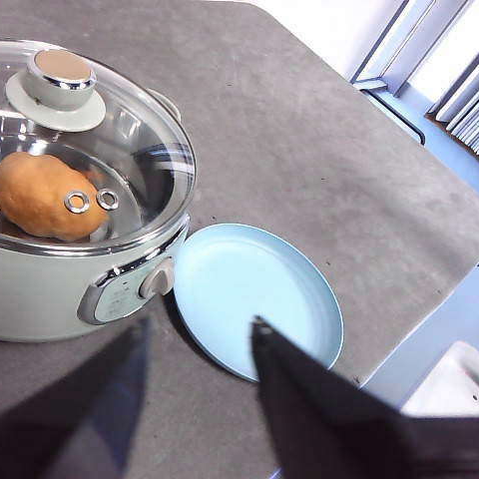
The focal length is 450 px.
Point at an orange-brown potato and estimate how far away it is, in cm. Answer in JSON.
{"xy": [46, 196], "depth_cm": 35.1}
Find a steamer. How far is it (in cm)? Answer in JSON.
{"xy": [3, 284], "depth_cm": 30.4}
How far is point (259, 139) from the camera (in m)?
0.73
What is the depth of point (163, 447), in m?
0.37
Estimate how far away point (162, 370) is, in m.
0.41
